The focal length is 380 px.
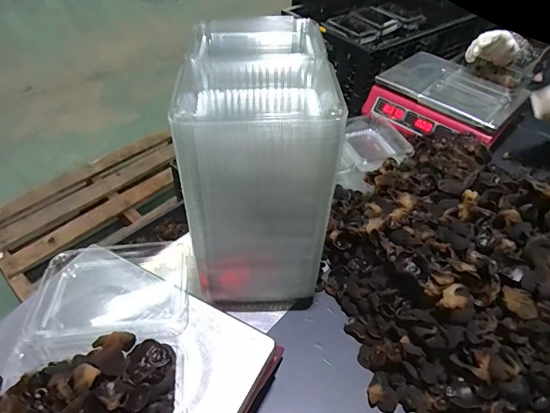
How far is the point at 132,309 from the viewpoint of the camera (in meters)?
0.47

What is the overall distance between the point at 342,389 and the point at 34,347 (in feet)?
1.23

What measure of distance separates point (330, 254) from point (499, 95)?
56.2 cm

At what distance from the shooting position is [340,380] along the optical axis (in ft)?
1.72

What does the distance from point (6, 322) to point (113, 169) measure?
4.573ft

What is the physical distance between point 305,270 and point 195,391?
0.20 m

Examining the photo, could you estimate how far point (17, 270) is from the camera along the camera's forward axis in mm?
1427

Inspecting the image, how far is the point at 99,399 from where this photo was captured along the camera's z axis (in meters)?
0.34

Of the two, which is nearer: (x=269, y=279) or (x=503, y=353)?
(x=503, y=353)

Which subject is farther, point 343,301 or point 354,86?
point 354,86

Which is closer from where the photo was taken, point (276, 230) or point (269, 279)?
point (276, 230)

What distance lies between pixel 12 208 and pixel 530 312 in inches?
69.89

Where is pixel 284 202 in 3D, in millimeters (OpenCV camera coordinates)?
(10, -5, 435)

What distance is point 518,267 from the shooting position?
0.46 meters

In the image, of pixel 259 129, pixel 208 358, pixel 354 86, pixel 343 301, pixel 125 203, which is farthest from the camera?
pixel 125 203

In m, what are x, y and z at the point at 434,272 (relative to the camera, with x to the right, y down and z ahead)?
(0.200, 0.082, 0.481)

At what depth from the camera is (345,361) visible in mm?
543

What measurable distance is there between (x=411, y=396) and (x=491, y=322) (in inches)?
5.48

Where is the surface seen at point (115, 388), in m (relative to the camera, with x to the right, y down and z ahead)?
(-0.149, 0.169, 0.358)

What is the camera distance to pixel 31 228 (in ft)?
5.12

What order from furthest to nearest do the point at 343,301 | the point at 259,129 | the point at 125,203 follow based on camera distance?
the point at 125,203 → the point at 343,301 → the point at 259,129

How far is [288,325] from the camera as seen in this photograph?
579 mm

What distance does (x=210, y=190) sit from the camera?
42.3 cm
